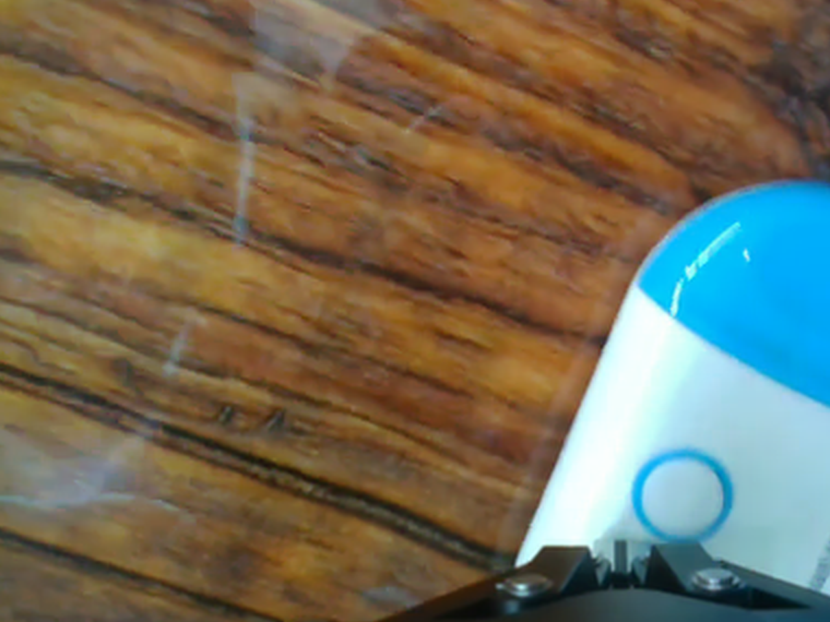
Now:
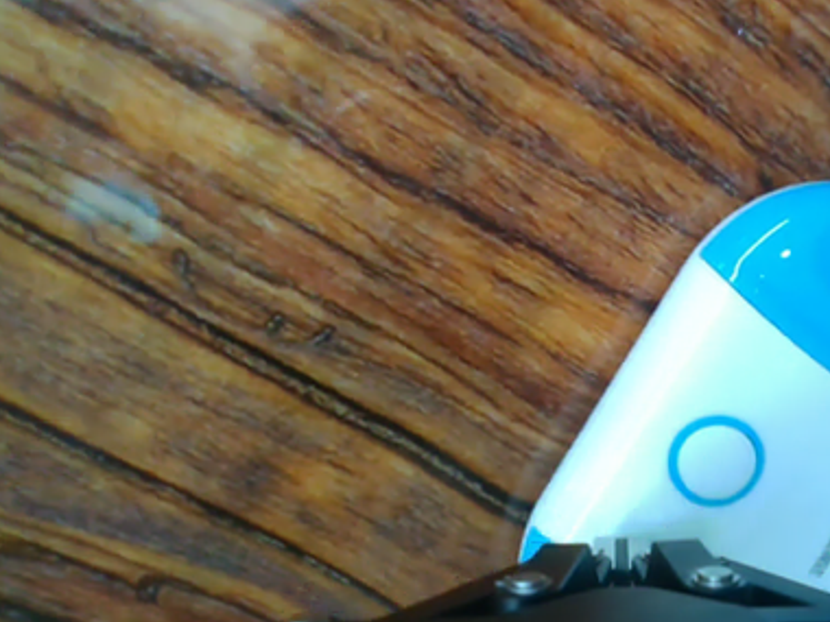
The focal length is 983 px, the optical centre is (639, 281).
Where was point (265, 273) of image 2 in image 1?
[206, 368]
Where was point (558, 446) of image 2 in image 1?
[531, 494]
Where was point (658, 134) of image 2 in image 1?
[576, 165]
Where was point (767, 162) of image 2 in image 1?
[698, 174]
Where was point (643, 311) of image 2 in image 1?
[594, 347]
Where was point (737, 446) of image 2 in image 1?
[701, 479]
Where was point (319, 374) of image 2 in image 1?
[280, 456]
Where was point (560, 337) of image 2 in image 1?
[515, 385]
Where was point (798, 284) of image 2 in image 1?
[740, 299]
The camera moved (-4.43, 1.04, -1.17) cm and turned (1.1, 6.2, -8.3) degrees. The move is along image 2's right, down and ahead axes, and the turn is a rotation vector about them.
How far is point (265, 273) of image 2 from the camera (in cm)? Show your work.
In image 1: (206, 368)
Lens distortion: small
Without the rotation = (206, 368) rotated by (-1.1, -6.2, 8.3) degrees = (62, 317)
Parallax in x = 62 - 265 = -203 px
Pixels from centre = 62 - 639 = -577 px
Depth = (focal length * move right - pixels from centre * move ahead) / parallax = (983 * (-4.43) - (-577) * (-1.17)) / (-203) = (-4354.69 - 675.09) / (-203) = -5029.78 / (-203) = 24.8 cm
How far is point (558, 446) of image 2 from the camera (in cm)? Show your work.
In image 1: (531, 494)
Lens distortion: small
Without the rotation = (531, 494) rotated by (-1.1, -6.2, 8.3) degrees = (389, 492)
Parallax in x = 389 - 558 = -169 px
Pixels from centre = 389 - 639 = -250 px
Depth = (focal length * move right - pixels from centre * move ahead) / parallax = (983 * (-4.43) - (-250) * (-1.17)) / (-169) = (-4354.69 - 292.5) / (-169) = -4647.19 / (-169) = 27.5 cm
